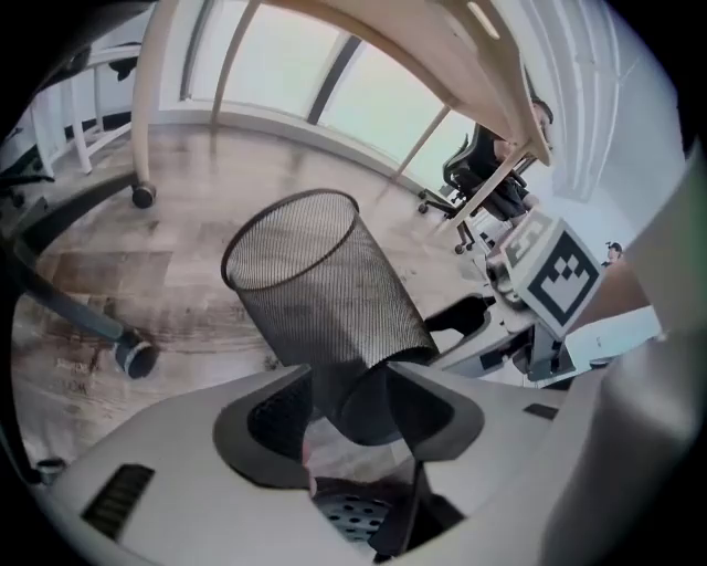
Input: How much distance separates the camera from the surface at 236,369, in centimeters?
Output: Roughly 22.7 cm from the viewpoint.
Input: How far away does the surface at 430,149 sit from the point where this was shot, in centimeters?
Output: Maybe 129.5 cm.
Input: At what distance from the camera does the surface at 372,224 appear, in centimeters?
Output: That's 64.9 cm.
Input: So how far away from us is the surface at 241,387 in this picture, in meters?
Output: 0.065 m, roughly.
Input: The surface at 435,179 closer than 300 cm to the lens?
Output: Yep.
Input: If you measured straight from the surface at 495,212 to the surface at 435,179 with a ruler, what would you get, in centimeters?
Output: I'd say 106.8 cm.
